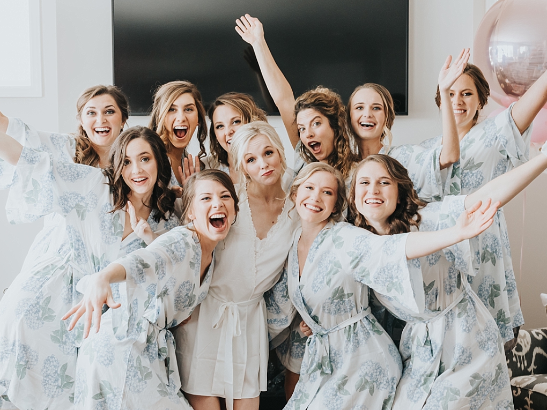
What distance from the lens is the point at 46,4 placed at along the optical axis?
325cm

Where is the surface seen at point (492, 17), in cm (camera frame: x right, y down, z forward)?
(103, -88, 265)

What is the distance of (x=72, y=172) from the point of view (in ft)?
5.98

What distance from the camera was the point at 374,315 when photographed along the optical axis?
6.70ft

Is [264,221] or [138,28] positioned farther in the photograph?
[138,28]

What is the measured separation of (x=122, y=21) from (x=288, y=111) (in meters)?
1.12

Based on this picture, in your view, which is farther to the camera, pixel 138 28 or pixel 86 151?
pixel 138 28

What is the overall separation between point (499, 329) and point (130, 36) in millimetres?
2330

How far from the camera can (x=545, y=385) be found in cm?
225

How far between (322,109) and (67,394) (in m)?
1.39

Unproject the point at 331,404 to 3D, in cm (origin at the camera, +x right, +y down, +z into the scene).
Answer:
(18, 63, 179)

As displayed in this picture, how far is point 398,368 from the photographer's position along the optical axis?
1867mm

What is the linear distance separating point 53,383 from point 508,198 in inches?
62.0

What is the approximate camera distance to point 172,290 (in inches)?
68.9

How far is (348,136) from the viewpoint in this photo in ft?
7.49

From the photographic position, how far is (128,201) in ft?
6.22

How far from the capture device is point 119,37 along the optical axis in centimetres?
306

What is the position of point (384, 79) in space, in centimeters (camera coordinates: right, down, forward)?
(61, -69, 310)

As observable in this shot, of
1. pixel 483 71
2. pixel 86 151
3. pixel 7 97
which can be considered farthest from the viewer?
pixel 7 97

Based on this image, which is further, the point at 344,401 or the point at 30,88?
the point at 30,88

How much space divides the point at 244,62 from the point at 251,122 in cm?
109

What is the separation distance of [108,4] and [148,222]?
1691mm

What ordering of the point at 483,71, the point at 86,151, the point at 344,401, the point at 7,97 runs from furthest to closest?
1. the point at 7,97
2. the point at 483,71
3. the point at 86,151
4. the point at 344,401
